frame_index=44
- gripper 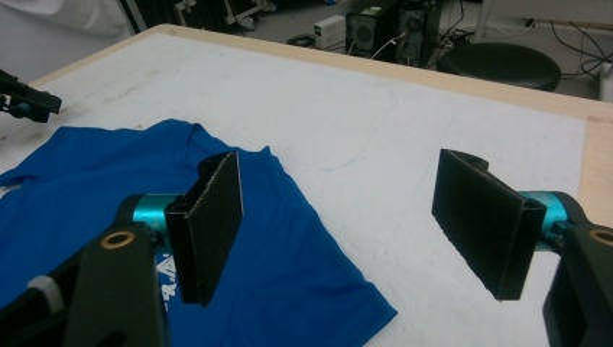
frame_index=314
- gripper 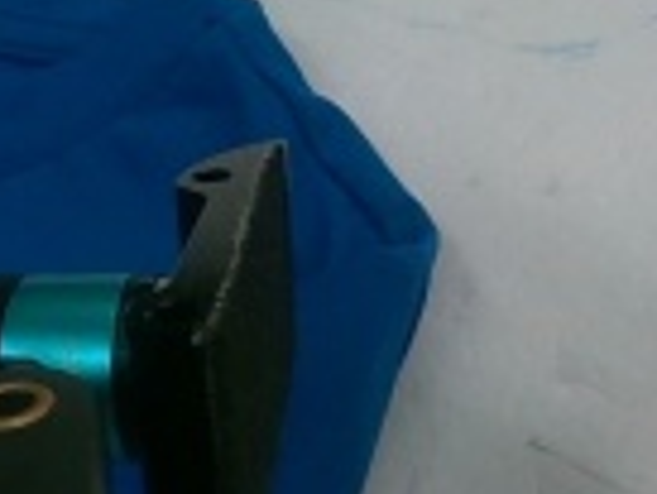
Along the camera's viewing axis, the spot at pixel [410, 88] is 18.1 cm out.
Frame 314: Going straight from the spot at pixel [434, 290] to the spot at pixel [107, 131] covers 6.2 cm.
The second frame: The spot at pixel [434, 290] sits 16.1 cm from the camera.
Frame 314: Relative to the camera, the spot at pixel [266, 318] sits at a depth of 9.7 cm.
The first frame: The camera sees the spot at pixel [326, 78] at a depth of 46.6 cm.
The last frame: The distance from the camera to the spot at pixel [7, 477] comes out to 6.6 cm.
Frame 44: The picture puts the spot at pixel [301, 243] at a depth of 26.3 cm.
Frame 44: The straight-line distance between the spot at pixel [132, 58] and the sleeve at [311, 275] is 59.4 cm.
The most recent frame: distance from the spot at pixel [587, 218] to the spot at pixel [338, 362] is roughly 4.6 cm
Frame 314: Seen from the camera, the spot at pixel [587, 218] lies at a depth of 16.2 cm.
